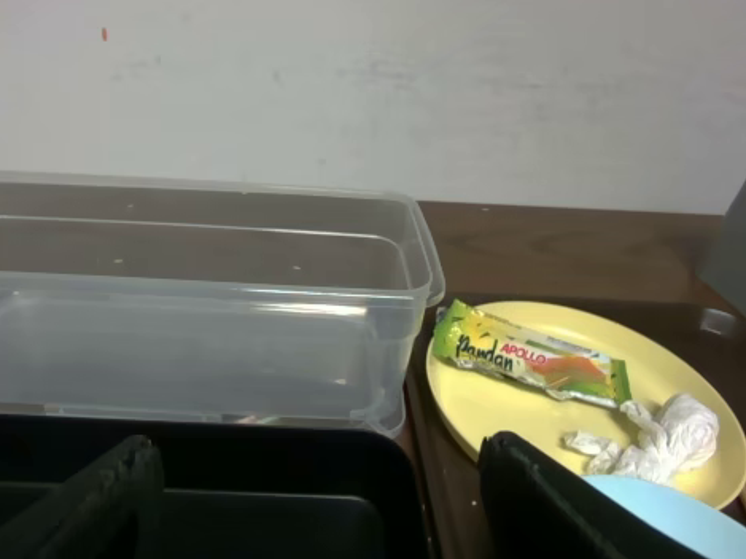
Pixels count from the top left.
**Question:** Would the yellow plate at <489, 405> appear on the left or right if this photo were shown mirrored?
**Answer:** Left.

**Question:** If the snack wrapper at <489, 346> were dragged vertically to the bottom of the photo, would the bottom-right quarter contain it?
**Answer:** Yes.

